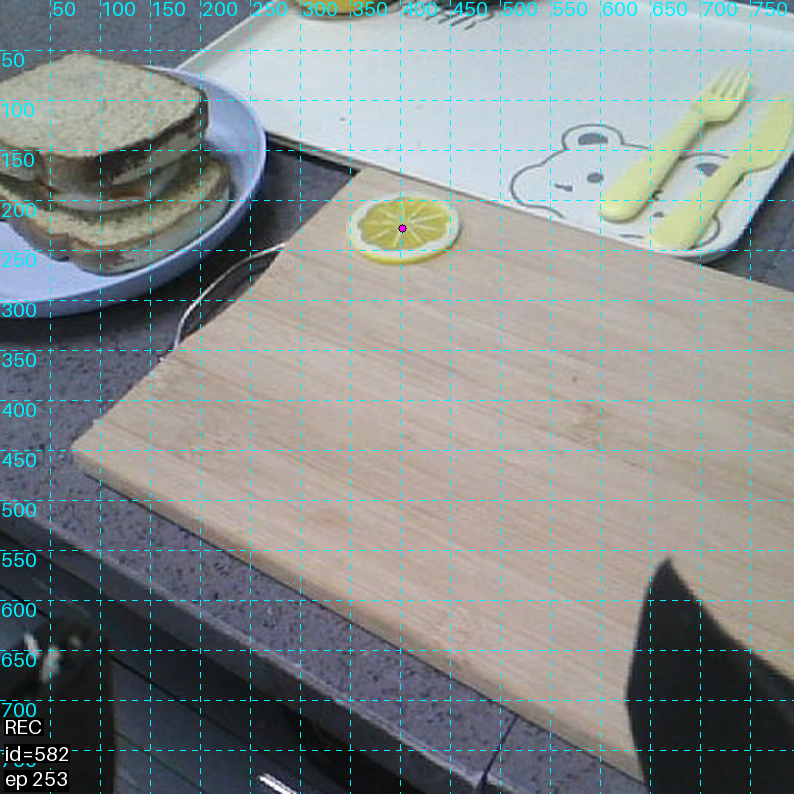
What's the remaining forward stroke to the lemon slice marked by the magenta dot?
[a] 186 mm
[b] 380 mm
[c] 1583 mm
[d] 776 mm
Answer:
[b] 380 mm
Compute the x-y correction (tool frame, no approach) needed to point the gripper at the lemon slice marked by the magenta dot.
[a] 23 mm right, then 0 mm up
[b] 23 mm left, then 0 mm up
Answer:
[a] 23 mm right, then 0 mm up
